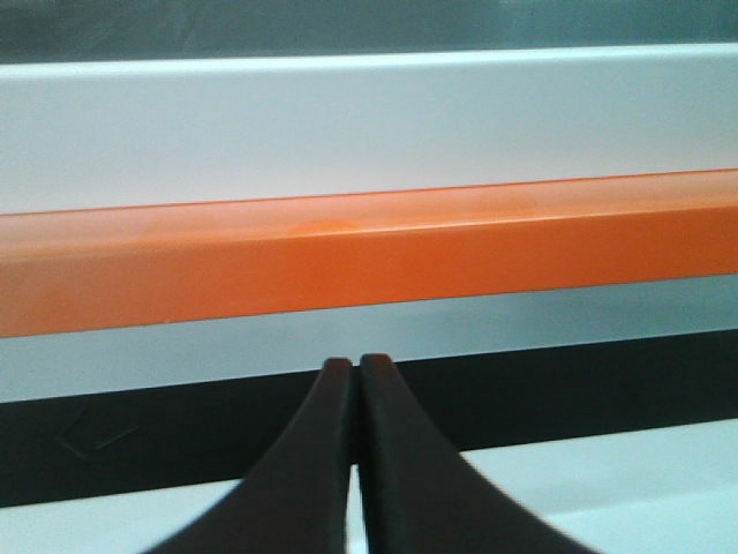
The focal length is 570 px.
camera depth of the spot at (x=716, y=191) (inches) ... 6.6
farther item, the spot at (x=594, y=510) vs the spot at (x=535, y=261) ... spot at (x=594, y=510)
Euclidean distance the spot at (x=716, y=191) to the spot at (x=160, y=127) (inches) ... 6.2
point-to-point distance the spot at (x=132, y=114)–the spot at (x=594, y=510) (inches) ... 7.7
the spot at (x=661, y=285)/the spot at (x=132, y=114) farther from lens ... spot at (x=661, y=285)
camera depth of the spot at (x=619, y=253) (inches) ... 6.3
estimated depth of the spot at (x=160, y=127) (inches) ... 5.8
